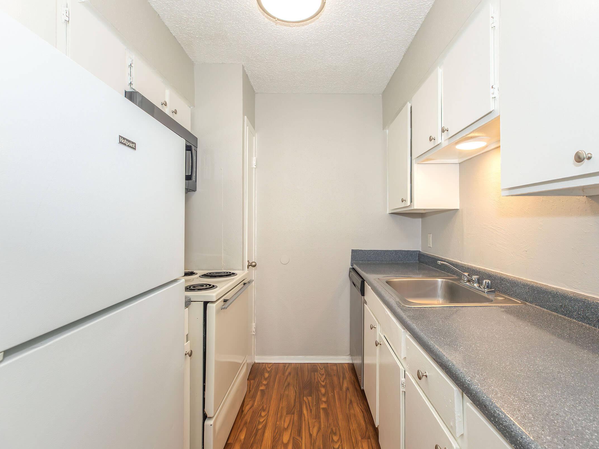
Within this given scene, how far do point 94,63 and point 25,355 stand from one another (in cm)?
120

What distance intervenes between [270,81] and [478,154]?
177cm

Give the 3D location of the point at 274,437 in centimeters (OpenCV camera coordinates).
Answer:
(-15, 129, 174)

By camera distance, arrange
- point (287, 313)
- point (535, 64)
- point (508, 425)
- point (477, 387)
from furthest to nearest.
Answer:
1. point (287, 313)
2. point (535, 64)
3. point (477, 387)
4. point (508, 425)

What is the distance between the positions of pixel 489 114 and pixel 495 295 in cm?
84

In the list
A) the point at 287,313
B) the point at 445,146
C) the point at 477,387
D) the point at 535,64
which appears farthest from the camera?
the point at 287,313

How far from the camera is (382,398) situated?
59.1 inches

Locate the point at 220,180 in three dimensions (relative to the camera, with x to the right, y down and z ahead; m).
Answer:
(-0.60, -0.34, 2.23)

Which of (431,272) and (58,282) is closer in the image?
(58,282)

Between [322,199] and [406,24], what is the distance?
1441mm

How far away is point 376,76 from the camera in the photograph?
234 centimetres

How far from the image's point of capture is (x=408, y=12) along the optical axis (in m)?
1.62

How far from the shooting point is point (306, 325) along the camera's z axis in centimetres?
266

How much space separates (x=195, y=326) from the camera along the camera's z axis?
4.91ft

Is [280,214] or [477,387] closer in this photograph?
[477,387]

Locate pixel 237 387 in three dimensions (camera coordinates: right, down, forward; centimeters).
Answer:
(-40, 108, 193)

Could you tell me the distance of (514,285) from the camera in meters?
1.27

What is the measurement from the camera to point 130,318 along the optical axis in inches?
30.0

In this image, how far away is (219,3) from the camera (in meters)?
1.62

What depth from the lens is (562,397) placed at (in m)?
0.55

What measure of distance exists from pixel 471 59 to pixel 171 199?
1270mm

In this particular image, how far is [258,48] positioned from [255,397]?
2529mm

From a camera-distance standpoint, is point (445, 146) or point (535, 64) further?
point (445, 146)
